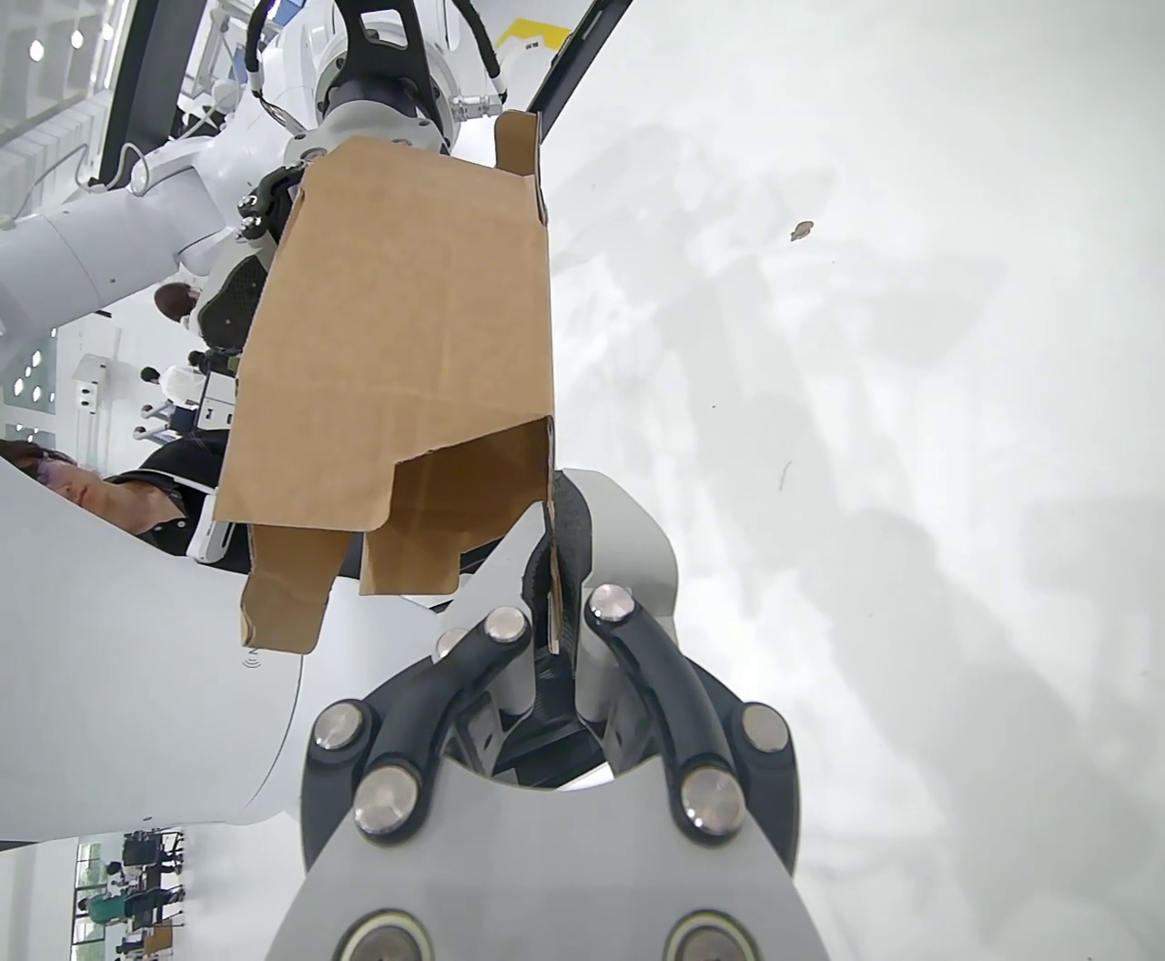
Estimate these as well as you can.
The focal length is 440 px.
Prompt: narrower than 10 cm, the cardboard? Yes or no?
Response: Yes

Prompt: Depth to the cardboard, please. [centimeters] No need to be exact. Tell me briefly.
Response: From where the picture was taken, the cardboard is about 11 cm away.

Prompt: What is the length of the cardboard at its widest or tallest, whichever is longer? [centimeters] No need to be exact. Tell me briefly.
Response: Physically, the cardboard is about 16 cm in length.

